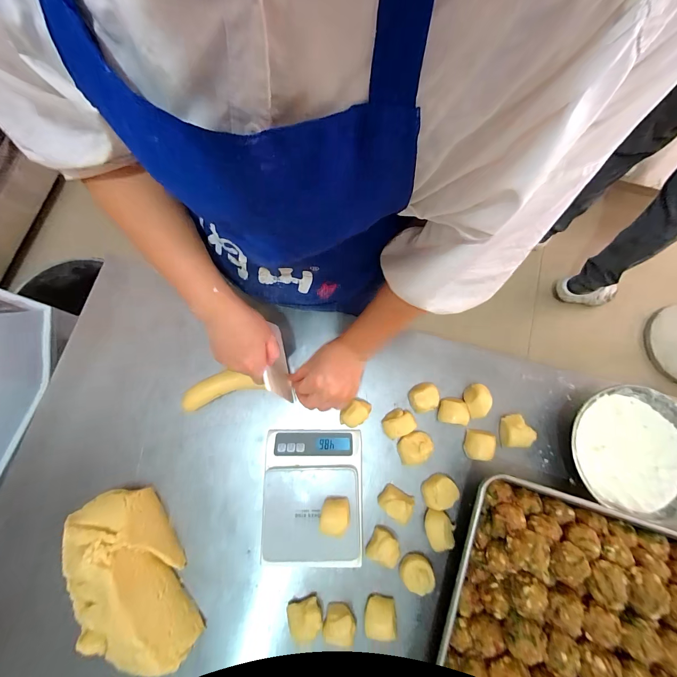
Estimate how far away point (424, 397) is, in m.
0.487
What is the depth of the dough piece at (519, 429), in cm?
48.8
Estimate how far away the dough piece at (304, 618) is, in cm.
44.7
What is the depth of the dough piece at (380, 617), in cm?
44.4
